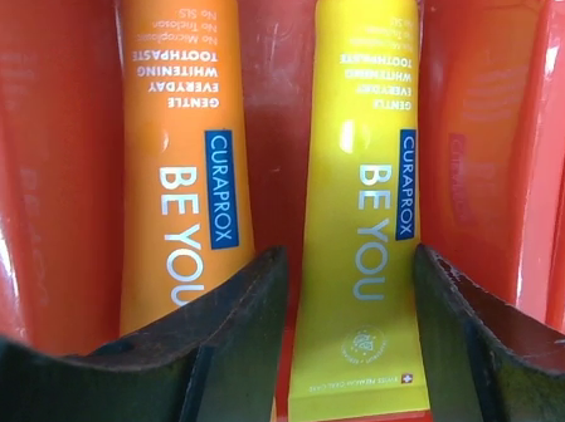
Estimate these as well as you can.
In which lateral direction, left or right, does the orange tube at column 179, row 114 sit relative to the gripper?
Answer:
left
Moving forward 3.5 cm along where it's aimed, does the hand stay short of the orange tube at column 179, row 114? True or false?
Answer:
false
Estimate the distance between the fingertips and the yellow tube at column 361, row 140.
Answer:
4 cm
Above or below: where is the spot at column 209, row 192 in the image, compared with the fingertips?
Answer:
above
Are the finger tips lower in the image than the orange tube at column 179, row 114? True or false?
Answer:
true
